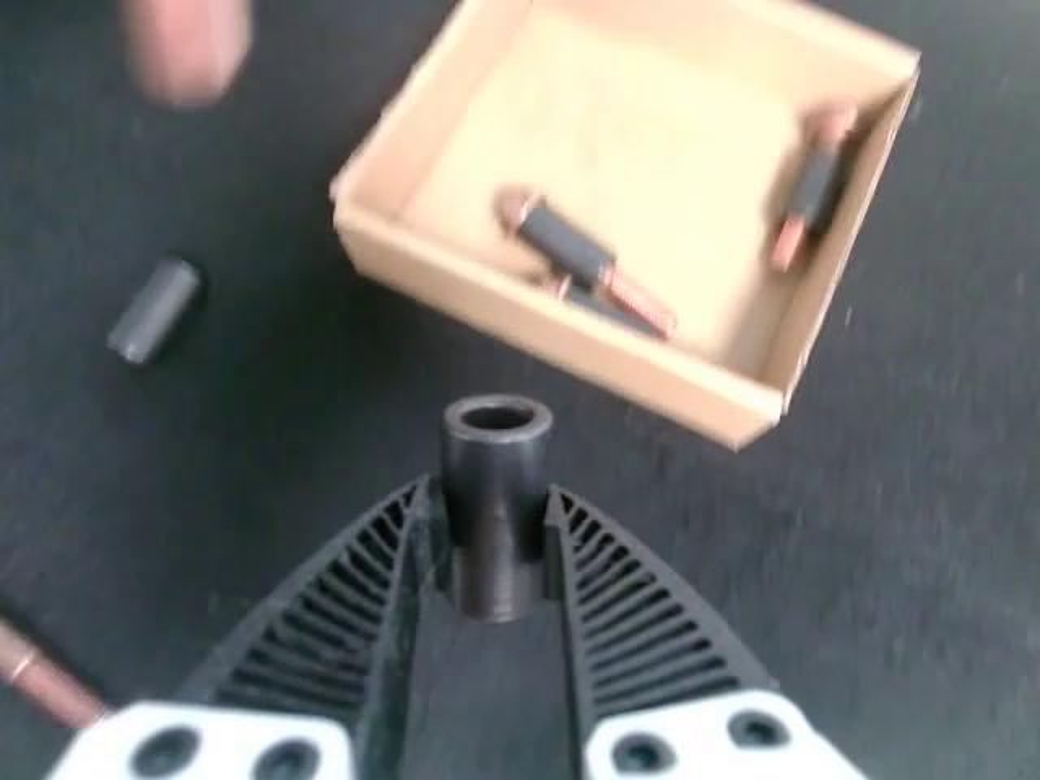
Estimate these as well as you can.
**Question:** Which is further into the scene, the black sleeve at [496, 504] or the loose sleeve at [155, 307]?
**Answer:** the loose sleeve

